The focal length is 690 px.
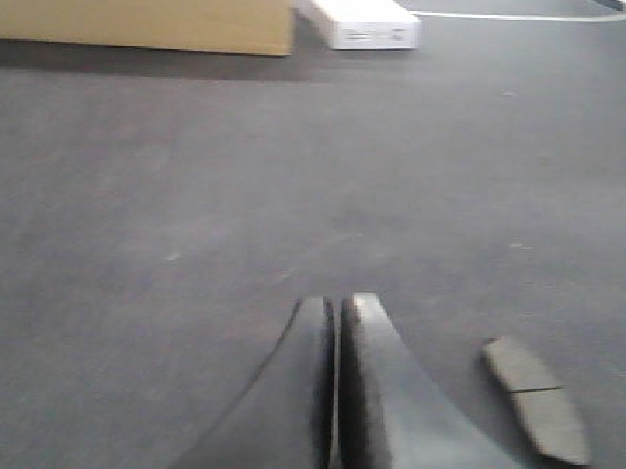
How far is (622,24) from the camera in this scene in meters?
1.37

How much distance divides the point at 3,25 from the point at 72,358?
709 millimetres

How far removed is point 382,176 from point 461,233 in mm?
121

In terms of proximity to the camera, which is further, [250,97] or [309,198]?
[250,97]

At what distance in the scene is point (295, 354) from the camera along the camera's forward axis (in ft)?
0.33

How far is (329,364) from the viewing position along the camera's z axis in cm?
10.4

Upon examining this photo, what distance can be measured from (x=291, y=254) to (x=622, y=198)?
34.6cm

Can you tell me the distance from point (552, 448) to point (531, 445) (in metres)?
0.01

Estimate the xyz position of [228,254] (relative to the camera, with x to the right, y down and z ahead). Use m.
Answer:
(-0.066, 0.015, 0.541)

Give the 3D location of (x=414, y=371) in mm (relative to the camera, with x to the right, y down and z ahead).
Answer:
(14, 19, 97)

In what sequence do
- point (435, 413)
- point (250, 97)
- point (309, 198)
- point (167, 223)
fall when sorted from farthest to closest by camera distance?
point (250, 97) → point (309, 198) → point (167, 223) → point (435, 413)

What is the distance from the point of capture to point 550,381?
0.42m

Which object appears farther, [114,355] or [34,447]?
[114,355]

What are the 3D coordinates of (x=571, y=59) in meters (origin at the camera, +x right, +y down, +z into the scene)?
(0.425, -0.287, 1.107)

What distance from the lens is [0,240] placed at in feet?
1.78

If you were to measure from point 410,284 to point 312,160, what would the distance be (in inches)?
8.87

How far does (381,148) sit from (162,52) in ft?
1.39

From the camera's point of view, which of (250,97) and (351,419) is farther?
(250,97)

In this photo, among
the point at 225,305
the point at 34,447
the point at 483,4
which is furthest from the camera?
the point at 483,4

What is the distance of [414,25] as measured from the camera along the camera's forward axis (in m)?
1.09

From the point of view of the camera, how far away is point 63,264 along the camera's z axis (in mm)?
518

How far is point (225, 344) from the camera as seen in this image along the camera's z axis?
0.45m

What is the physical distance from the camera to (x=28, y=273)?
0.51 meters
